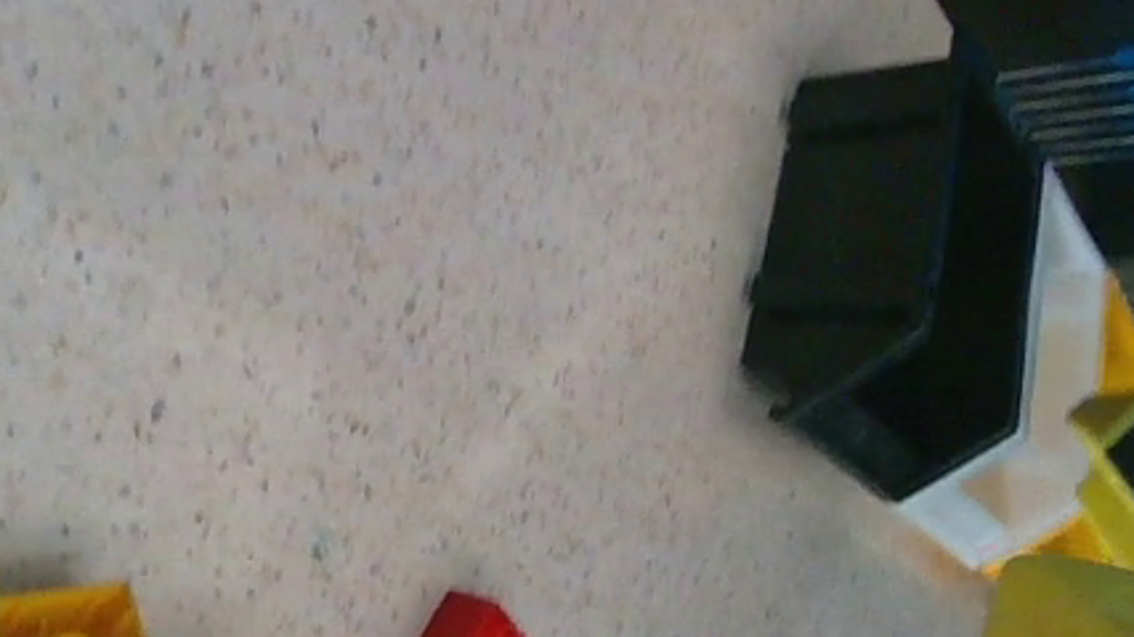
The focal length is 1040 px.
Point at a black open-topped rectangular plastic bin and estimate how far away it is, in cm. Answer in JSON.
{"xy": [888, 290], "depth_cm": 39.9}
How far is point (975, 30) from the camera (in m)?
0.646
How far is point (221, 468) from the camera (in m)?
0.258
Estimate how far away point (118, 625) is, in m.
0.217
